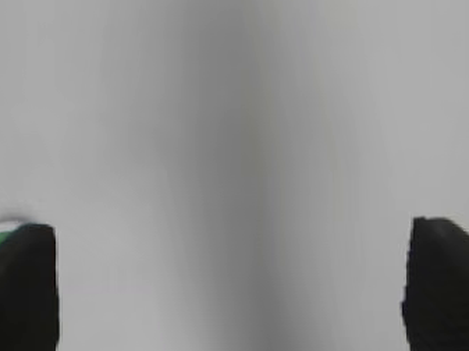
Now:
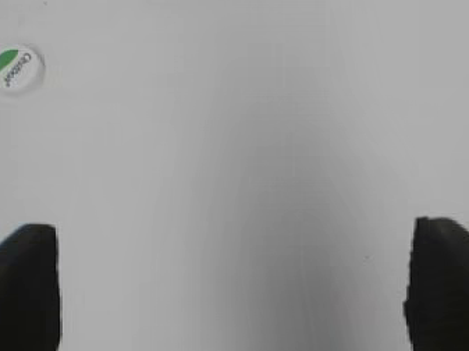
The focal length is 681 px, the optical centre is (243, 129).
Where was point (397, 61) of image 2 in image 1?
hidden
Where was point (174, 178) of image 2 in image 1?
out of view
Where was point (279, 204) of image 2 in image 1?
out of view
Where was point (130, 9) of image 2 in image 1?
[144, 157]
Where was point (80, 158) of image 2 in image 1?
[91, 348]
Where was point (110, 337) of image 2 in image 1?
out of view
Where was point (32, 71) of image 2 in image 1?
hidden
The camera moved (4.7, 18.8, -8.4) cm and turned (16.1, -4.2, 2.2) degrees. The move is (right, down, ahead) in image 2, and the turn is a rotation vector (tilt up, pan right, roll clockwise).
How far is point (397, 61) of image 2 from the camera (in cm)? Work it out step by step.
Match in image 1: hidden, so can't triangulate
Depth by eye ≈ 41.0 cm
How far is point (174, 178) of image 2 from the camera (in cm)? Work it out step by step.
Match in image 1: out of view, so can't triangulate
Depth by eye ≈ 38.5 cm
